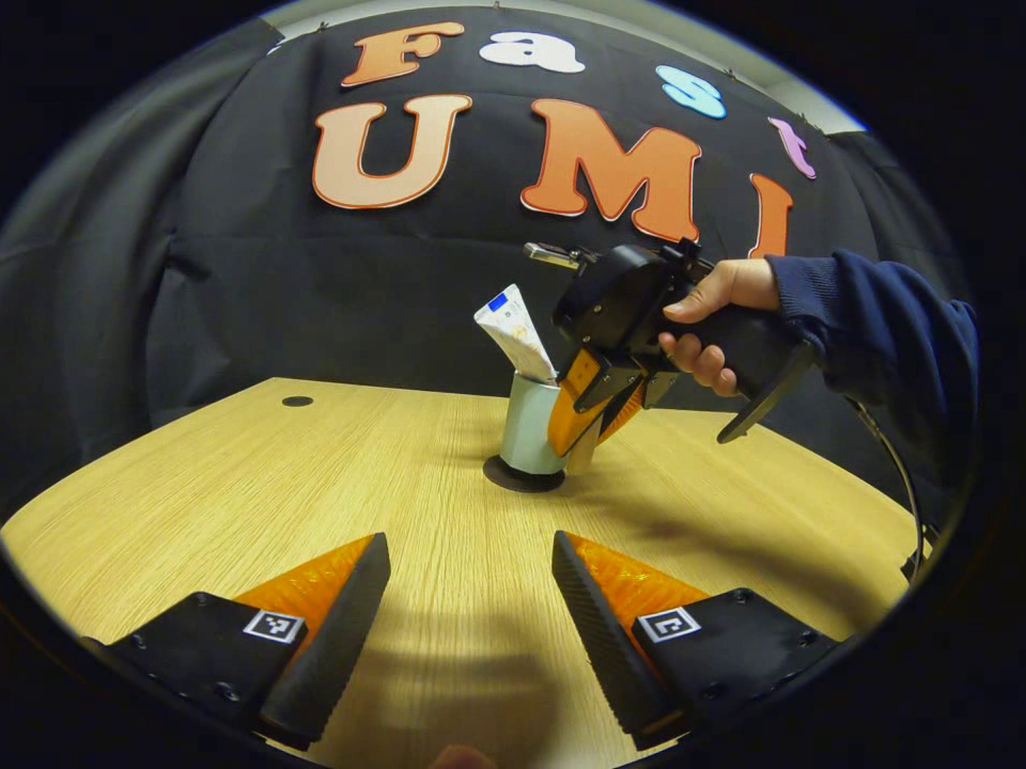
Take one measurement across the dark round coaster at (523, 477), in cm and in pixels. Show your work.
Physical span ≈ 9.3 cm
Opposite edges: (483, 468), (559, 487)
Apparent span = √((559 − 483)² + (487 − 468)²) = 78 px
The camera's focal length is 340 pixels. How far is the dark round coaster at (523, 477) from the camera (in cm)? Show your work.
Distance from the camera = focal length × physical span / apparent span = 340 × 9.3 / 78 = 40.5 cm
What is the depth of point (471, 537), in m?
0.273
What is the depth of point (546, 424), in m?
0.332
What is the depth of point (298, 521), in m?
0.258
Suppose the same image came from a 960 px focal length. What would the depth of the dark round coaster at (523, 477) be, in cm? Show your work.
Distance from the camera = focal length × physical span / apparent span = 960 × 9.3 / 78 = 114.5 cm
